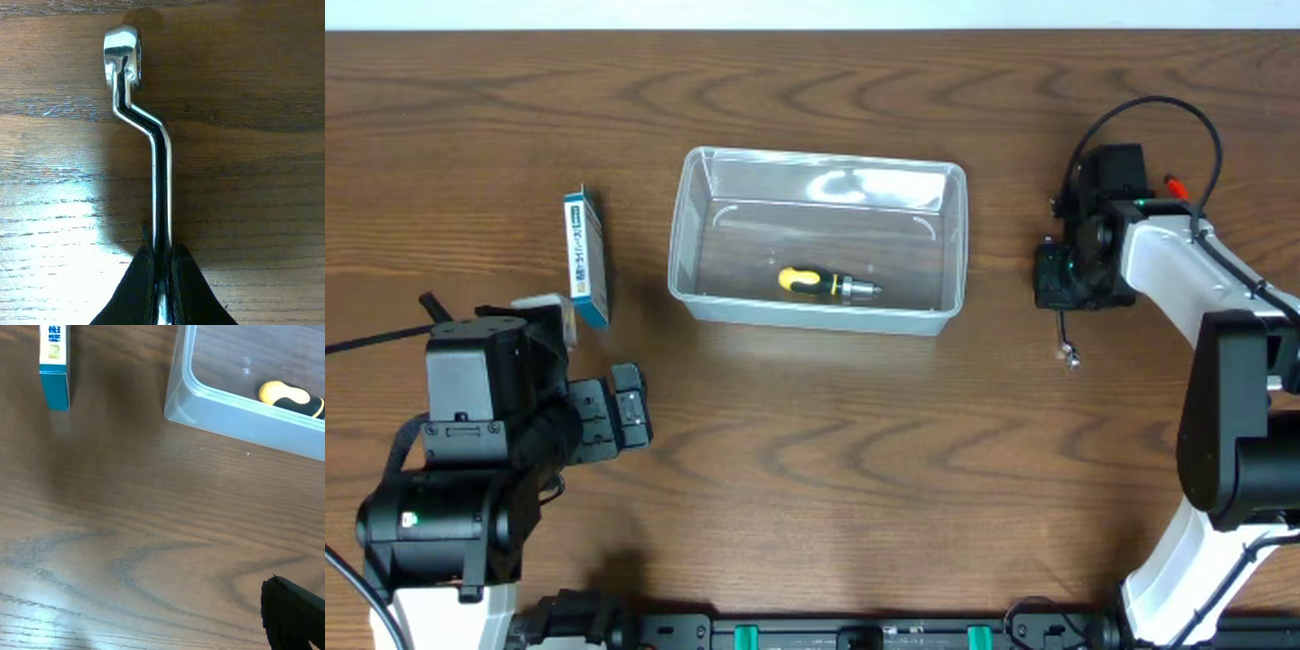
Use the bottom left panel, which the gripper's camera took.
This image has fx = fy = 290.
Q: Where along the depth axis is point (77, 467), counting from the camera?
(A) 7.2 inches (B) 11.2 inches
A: B
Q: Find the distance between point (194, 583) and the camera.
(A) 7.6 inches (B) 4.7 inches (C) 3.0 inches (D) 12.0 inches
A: D
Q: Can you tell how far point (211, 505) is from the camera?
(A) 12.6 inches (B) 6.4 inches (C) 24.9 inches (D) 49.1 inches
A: A
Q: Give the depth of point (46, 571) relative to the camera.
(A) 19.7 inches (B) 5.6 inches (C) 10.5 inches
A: C
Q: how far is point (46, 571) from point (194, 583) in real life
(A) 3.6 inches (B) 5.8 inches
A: B
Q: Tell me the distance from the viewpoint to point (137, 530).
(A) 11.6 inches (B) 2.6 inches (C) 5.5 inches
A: A
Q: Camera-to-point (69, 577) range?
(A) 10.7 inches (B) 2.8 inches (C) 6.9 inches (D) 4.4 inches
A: A
